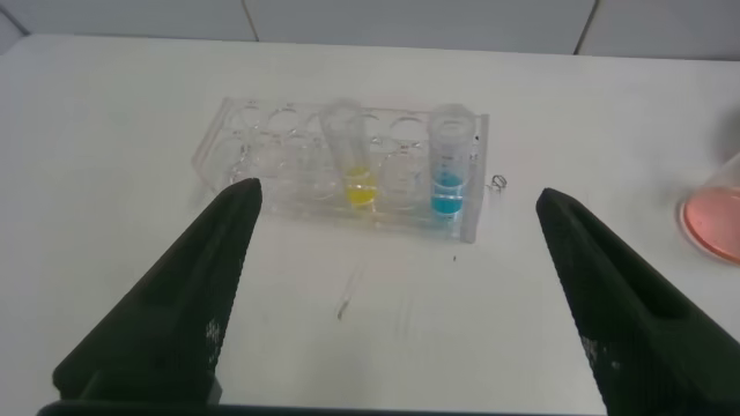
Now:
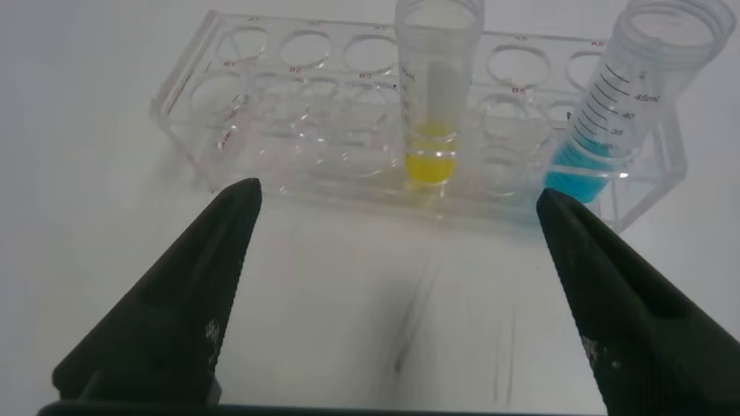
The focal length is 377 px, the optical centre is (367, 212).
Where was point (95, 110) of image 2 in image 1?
[147, 163]
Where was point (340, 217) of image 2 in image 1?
[307, 228]
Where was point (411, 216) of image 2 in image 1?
[352, 226]
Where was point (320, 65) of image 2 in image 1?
[293, 131]
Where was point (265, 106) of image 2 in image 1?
[259, 158]
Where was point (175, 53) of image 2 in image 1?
[199, 121]
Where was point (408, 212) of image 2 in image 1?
[350, 223]
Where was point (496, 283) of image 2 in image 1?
[402, 265]
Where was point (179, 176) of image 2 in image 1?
[205, 206]
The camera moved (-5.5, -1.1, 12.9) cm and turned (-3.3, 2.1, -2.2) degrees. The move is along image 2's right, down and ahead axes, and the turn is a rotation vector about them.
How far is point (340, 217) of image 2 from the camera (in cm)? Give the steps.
Match in image 1: (307, 228)
Lens distortion: small
Corrected for the turn = (307, 228) rotated by (3.3, -2.1, 2.2) degrees = (293, 204)
Parallax in x = 293 - 340 = -47 px
Pixels from centre = 293 - 367 = -74 px
Depth = (focal length · move right - pixels from centre · move ahead) / parallax = (377 · (-5.5) - (-74) · 12.9) / (-47) = (-2073.5 - (-954.6)) / (-47) = -1118.9 / (-47) = 23.8 cm
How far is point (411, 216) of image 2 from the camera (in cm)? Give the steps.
Match in image 1: (352, 226)
Lens distortion: small
Corrected for the turn = (352, 226) rotated by (3.3, -2.1, 2.2) degrees = (338, 203)
Parallax in x = 338 - 411 = -73 px
Pixels from centre = 338 - 367 = -29 px
Depth = (focal length · move right - pixels from centre · move ahead) / parallax = (377 · (-5.5) - (-29) · 12.9) / (-73) = (-2073.5 - (-374.1)) / (-73) = -1699.4 / (-73) = 23.3 cm
